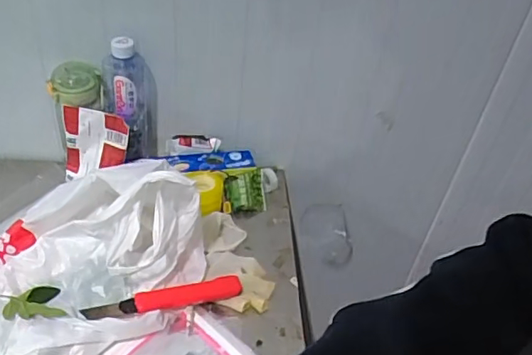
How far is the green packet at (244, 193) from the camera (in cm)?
85.9
